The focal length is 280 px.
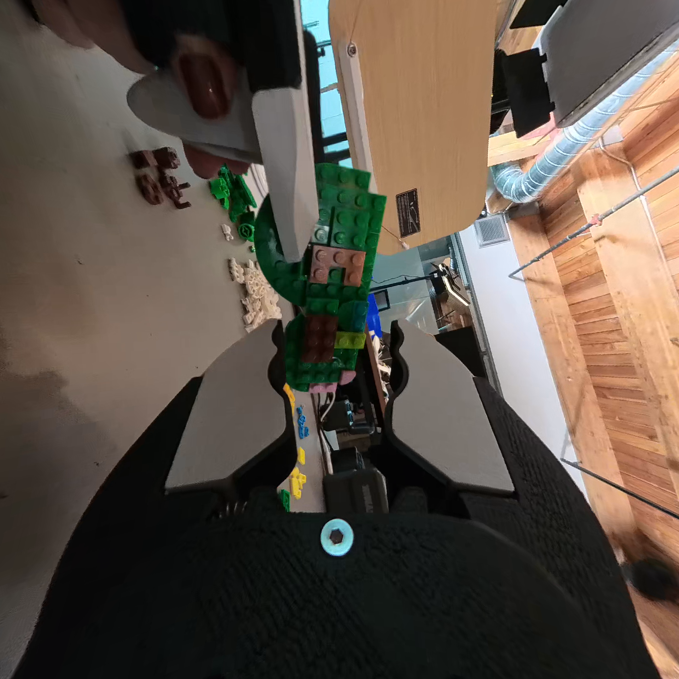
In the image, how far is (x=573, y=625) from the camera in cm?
4.1

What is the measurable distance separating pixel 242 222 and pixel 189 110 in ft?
0.792

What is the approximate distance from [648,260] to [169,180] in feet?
11.653

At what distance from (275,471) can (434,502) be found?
39 millimetres

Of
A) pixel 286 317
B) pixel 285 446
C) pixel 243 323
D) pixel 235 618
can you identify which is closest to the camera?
pixel 235 618

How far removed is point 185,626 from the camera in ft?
0.133

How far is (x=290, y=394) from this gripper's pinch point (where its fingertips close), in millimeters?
203

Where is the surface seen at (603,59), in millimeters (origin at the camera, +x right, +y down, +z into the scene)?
(465, -494, 503)

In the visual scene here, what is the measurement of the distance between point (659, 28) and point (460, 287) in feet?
4.325

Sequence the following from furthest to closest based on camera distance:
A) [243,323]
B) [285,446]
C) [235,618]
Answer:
[243,323] > [285,446] > [235,618]

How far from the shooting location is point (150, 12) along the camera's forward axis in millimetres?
77

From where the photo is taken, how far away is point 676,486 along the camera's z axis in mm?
2329

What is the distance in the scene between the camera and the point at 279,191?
3.89 inches

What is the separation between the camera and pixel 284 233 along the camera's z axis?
0.360 feet

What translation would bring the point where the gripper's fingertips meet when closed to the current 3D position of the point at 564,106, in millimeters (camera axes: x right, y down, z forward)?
(471, -480, 451)

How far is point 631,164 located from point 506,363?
7.374ft

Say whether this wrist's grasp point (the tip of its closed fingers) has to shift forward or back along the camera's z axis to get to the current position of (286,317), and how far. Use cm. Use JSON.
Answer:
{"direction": "forward", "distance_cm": 28.7}

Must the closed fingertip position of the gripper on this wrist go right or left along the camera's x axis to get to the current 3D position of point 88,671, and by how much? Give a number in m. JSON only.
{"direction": "left", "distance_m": 0.032}

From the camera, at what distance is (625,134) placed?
249.6 centimetres

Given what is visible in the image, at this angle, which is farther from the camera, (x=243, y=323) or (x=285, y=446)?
(x=243, y=323)

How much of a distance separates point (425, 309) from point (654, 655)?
4622mm

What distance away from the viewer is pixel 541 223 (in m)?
3.730

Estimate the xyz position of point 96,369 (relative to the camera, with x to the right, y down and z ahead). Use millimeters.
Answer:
(-97, 12, 113)

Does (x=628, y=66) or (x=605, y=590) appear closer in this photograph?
(x=605, y=590)

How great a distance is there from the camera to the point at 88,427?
0.106 metres

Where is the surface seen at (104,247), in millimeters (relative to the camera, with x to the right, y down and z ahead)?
(-107, -42, 130)

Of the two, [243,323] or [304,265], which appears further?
[243,323]
